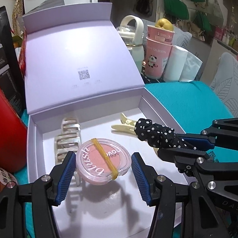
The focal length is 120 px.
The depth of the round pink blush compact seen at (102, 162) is 111 millimetres.
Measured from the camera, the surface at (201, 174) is 79 millimetres away.
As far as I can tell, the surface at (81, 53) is 212 millimetres from the camera.
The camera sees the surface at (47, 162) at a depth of 170 millimetres.
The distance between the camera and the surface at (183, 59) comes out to 330 millimetres.
